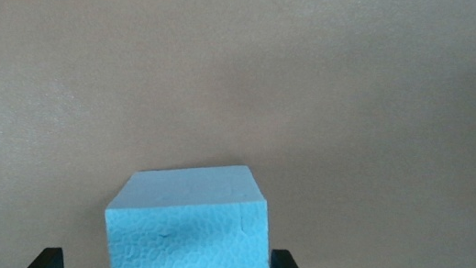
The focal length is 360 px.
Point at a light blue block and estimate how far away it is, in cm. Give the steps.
Pixel: (187, 229)
Endpoints: (111, 263), (267, 257)
Span in the image = sqrt((267 - 111)^2 + (263 - 257)^2) = 156 px
Real span: about 5.6 cm
Distance from the camera = focal length * real span / span in the image = 360 * 5.6 / 156 = 12.9 cm
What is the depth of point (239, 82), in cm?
18.1
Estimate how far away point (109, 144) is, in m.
0.187
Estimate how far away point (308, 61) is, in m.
0.178
